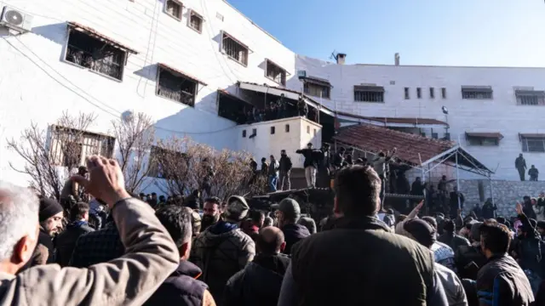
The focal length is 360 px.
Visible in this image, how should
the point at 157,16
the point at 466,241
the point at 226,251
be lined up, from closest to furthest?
the point at 226,251 < the point at 466,241 < the point at 157,16

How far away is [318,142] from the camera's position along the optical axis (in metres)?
17.8

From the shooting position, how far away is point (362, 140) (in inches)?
736

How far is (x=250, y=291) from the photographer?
259cm

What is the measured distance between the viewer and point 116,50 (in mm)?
13570

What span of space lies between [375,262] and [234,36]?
62.6 ft

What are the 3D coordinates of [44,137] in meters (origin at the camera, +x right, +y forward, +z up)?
(-6.93, 10.88, 0.48)

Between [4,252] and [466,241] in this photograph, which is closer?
[4,252]

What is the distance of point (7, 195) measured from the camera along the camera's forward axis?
1.18 m

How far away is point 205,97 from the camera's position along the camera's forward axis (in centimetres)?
1703

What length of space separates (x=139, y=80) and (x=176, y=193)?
5.03 meters

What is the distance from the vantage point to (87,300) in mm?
1076

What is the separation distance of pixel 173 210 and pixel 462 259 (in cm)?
346

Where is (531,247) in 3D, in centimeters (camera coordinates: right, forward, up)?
(385, 530, -141)

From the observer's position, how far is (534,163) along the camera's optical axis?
22.3 metres

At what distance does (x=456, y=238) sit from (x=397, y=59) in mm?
26007

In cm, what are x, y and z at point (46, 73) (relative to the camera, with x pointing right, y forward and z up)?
(-725, 1146, 255)

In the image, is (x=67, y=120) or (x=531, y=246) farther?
(x=67, y=120)

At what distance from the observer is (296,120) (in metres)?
16.5

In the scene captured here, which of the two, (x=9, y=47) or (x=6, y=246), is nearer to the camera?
(x=6, y=246)

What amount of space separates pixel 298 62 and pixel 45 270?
77.7 feet

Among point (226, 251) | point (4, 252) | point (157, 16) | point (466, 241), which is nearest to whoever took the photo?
point (4, 252)

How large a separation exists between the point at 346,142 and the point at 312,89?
20.6ft
